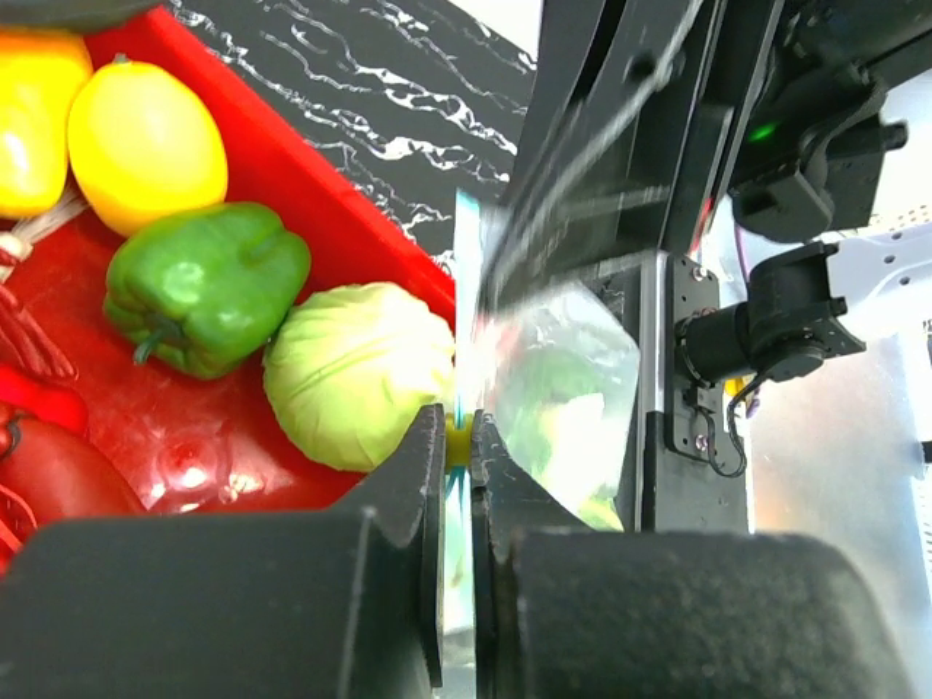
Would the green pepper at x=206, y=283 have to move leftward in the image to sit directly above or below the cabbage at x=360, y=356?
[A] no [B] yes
A
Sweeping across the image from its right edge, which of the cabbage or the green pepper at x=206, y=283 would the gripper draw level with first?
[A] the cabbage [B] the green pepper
A
